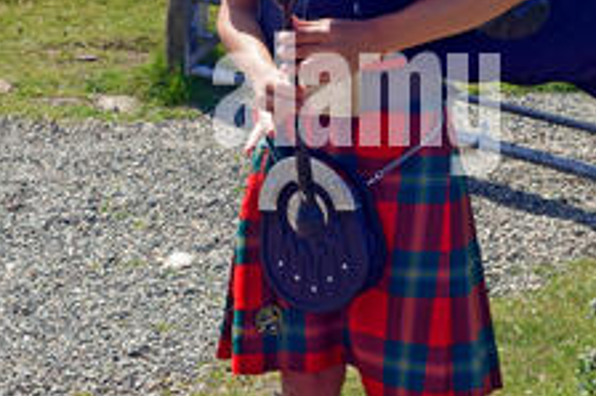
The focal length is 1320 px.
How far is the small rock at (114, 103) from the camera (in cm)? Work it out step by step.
Endpoints: (95, 103), (138, 105)
Physical size: about 25.2 cm
Size in the image = sqrt((138 - 95)^2 + (105 - 103)^2) = 43 px
Depth = focal length * physical size / size in the image = 1320 * 25.2 / 43 = 773.6 cm
